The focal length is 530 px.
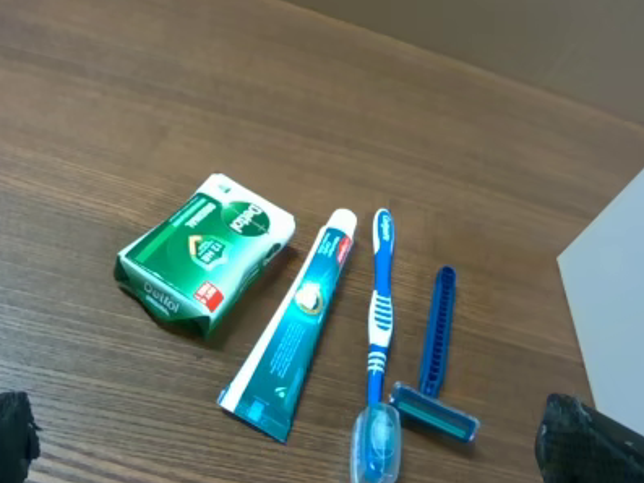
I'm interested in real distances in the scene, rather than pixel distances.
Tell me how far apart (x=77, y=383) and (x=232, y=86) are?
271 millimetres

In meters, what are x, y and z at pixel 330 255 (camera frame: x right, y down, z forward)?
(0.004, 0.008, 0.292)

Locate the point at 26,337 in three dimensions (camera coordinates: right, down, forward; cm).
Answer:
(-13.1, 4.3, 22.5)

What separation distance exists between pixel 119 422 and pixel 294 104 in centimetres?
28.6

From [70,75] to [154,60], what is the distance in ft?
0.228

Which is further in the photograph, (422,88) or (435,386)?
(422,88)

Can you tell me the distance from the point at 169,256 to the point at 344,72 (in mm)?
306

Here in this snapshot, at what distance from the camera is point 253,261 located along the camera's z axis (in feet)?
0.865

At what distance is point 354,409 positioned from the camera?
0.841 ft

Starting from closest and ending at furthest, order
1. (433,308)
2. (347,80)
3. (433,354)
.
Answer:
(433,354) < (433,308) < (347,80)

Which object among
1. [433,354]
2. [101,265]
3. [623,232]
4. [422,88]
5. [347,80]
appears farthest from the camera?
[422,88]

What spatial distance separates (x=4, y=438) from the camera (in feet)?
0.275

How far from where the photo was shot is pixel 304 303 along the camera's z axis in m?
0.269

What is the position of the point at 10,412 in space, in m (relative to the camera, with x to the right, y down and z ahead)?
(-0.053, 0.029, 0.085)

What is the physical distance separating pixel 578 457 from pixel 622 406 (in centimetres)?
23.7

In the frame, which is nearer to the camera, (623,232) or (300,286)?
(300,286)

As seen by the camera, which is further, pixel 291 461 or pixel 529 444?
pixel 529 444

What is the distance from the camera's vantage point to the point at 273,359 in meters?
0.249

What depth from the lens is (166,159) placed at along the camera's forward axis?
33.2cm

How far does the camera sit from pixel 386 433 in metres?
0.232

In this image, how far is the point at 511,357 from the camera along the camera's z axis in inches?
12.32

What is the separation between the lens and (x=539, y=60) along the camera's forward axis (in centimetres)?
59.0

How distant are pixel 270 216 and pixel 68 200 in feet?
0.370
